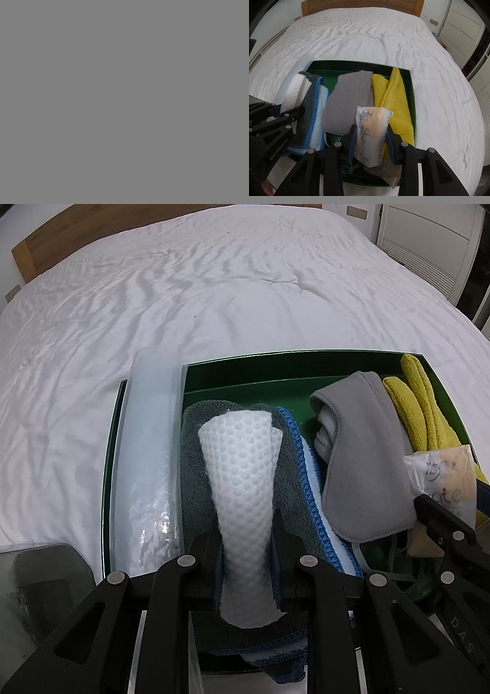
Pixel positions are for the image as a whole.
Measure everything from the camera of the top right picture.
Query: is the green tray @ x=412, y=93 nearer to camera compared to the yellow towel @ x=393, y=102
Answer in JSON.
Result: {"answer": false}
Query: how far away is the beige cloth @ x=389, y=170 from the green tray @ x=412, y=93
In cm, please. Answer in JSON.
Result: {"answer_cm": 12.1}
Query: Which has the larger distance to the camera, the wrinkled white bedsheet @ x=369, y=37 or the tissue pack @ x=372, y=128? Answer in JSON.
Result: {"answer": "wrinkled white bedsheet"}
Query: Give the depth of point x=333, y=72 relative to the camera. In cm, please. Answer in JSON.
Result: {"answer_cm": 17.9}
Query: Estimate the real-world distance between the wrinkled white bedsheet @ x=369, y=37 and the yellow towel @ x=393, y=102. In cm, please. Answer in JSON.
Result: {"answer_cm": 26.3}
